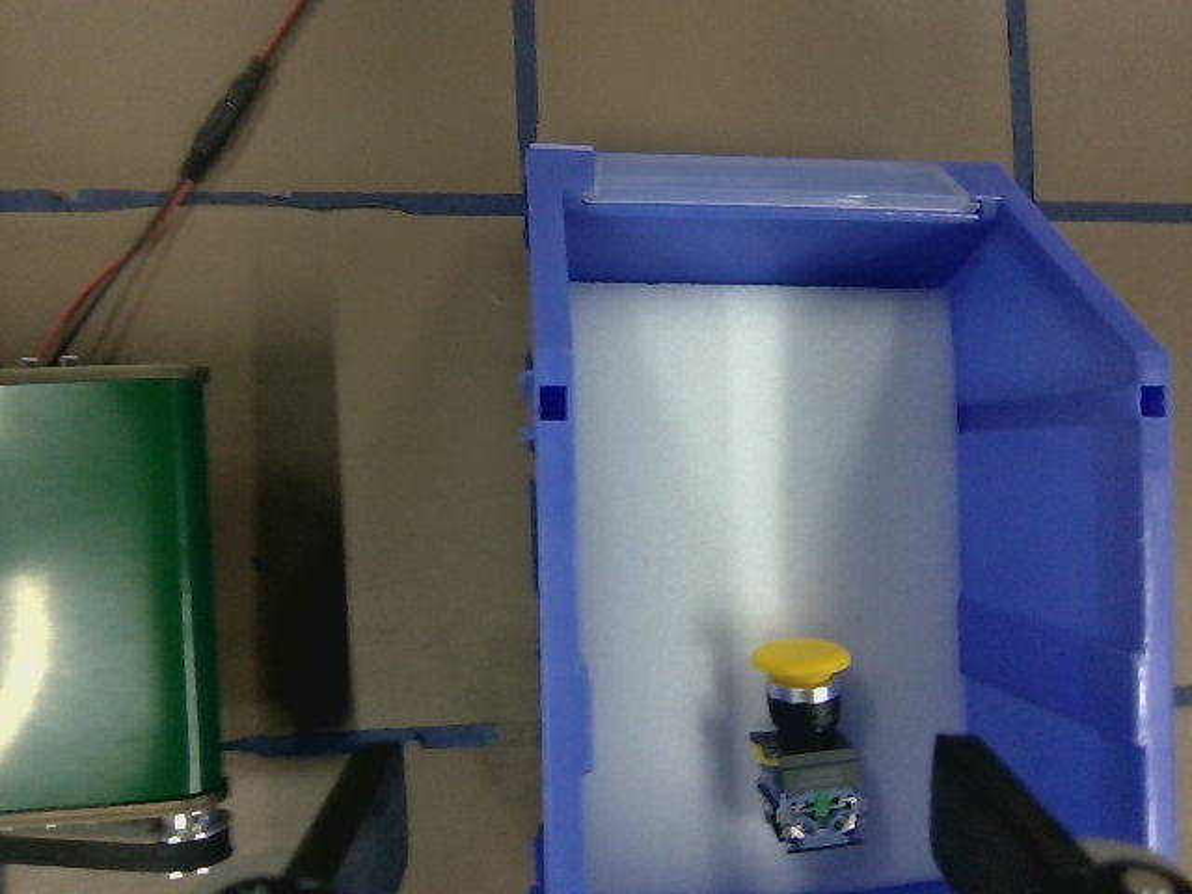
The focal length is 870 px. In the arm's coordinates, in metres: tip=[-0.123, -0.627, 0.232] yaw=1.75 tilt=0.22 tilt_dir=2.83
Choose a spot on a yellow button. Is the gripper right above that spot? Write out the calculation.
Yellow button: pixel (792, 662)
Where the gripper would land: (580, 627)
Offset right in the picture ≈ 0.082 m
Offset up in the picture ≈ -0.013 m
Picture right, in the arm's axes = (cos(yaw), sin(yaw)) = (cos(1.75), sin(1.75)) = (-0.178, 0.984)
Picture up, in the arm's axes = (-sin(yaw), cos(yaw)) = (-0.984, -0.178)
Move = offset right · picture right + offset up · picture up = 0.082 · (-0.178, 0.984) + (-0.013) · (-0.984, -0.178) = (-0.002, 0.083) m
New position = tip + move = (-0.123, -0.627) + (-0.002, 0.083) = (-0.125, -0.544) m
Distance to move = √((-0.002)² + 0.083²) = 0.083 m
Lined up (within 0.02 m)? 0.083 ≥ 0.02, so no
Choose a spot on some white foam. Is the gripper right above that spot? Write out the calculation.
White foam: pixel (768, 427)
Where the gripper would land: (580, 627)
Offset right in the picture ≈ 0.082 m
Offset up in the picture ≈ 0.083 m
Picture right, in the arm's axes = (cos(yaw), sin(yaw)) = (cos(1.75), sin(1.75)) = (-0.178, 0.984)
Picture up, in the arm's axes = (-sin(yaw), cos(yaw)) = (-0.984, -0.178)
Move = offset right · picture right + offset up · picture up = 0.082 · (-0.178, 0.984) + 0.083 · (-0.984, -0.178) = (-0.096, 0.066) m
New position = tip + move = (-0.123, -0.627) + (-0.096, 0.066) = (-0.219, -0.561) m
Distance to move = √((-0.096)² + 0.066²) = 0.116 m
Lined up (within 0.02 m)? 0.116 ≥ 0.02, so no
